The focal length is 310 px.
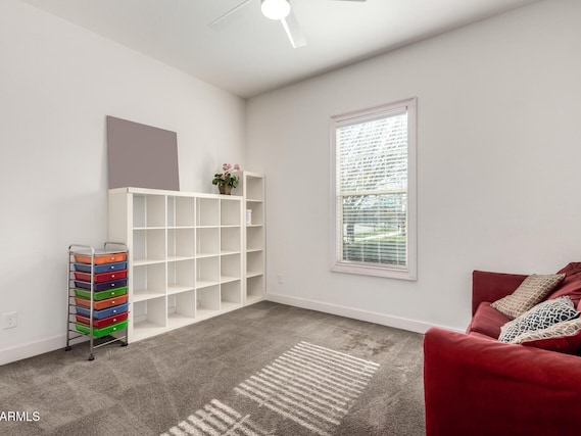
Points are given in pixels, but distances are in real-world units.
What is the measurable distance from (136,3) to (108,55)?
30.4 inches

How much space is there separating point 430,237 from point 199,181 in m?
2.80

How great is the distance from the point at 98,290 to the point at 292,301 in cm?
225

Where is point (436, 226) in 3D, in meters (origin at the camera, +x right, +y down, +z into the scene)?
(1.43, 0.08, 2.97)

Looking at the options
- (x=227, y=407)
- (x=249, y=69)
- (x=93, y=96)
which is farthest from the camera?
(x=249, y=69)

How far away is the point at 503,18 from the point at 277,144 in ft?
8.74

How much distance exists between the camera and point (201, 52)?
3.27m

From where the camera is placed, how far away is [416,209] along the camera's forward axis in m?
3.08

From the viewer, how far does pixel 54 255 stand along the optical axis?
2701 millimetres

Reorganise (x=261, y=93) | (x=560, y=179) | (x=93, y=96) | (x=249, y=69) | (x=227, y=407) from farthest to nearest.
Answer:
(x=261, y=93) → (x=249, y=69) → (x=93, y=96) → (x=560, y=179) → (x=227, y=407)

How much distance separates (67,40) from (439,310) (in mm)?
4275

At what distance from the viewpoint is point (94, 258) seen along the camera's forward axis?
2498 millimetres

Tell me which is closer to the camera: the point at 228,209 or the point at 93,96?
the point at 93,96

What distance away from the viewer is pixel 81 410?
181cm

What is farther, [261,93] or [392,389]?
[261,93]

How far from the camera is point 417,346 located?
270cm

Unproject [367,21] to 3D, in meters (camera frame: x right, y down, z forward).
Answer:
(0.69, -1.76, 2.74)

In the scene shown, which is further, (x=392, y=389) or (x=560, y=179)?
(x=560, y=179)

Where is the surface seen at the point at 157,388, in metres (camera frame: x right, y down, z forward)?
(-0.88, 1.14, 2.05)

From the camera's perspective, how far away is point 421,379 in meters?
2.12

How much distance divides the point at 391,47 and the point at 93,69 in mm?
2968

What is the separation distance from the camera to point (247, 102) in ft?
15.1

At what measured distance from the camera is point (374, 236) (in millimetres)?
3423
